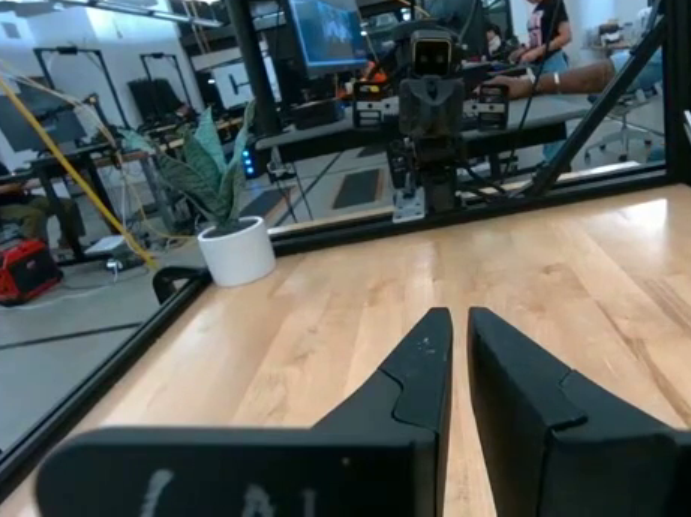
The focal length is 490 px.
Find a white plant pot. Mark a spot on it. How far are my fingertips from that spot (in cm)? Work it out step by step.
Where the fingertips would meet: at (459, 337), depth: about 11.0 cm
White plant pot: at (239, 254), depth: about 69.4 cm
Ahead = object depth - fingertip depth = 69.4 - 11.0 = 58.4 cm
Right of the fingertips: about -26.1 cm
Down from the fingertips: about -1.6 cm
Distance = sqrt(ahead^2 + right^2 + down^2) = sqrt(58.4^2 + (-26.1)^2 + (-1.6)^2) = 64.0 cm
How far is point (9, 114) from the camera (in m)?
4.069
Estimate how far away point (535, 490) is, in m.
0.065
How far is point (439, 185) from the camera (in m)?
0.755
